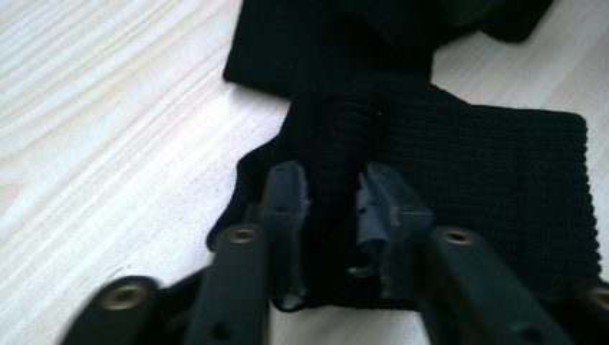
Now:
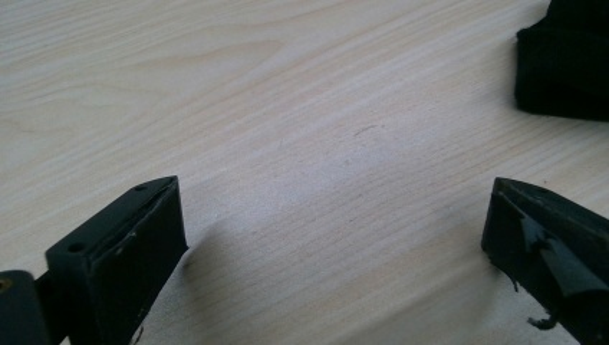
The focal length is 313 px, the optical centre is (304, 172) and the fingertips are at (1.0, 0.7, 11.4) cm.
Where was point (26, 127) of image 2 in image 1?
out of view
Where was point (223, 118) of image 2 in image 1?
out of view
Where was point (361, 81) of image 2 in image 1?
[105, 214]
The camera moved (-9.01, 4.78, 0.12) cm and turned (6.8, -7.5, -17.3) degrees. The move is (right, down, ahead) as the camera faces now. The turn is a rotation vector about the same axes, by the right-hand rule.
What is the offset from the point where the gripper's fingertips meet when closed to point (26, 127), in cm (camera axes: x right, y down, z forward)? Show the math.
Same point in image 1: out of view, so can't triangulate
Estimated depth ≈ 12.9 cm
Right of the camera = (x − centre x) × depth ÷ focal length = (26 − 304) × 12.9 ÷ 313 = -11.5 cm
Down from the camera = (y − centre y) × depth ÷ focal length = (127 − 172) × 12.9 ÷ 313 = -1.9 cm
Offset = (right, down, depth) − fingertips = (-11.5, -1.9, 12.9) − (1.0, 0.7, 11.4) = (-12.5, -2.6, 1.5) cm
Between the fingers? no
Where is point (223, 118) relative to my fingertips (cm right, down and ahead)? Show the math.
Same point in image 1: out of view, so can't triangulate
Estimated depth ≈ 12.5 cm
Right of the camera = (x − centre x) × depth ÷ focal length = (223 − 304) × 12.5 ÷ 313 = -3.2 cm
Down from the camera = (y − centre y) × depth ÷ focal length = (118 − 172) × 12.5 ÷ 313 = -2.2 cm
Offset = (right, down, depth) − fingertips = (-3.2, -2.2, 12.5) − (1.0, 0.7, 11.4) = (-4.2, -2.9, 1.1) cm
Between the fingers? no
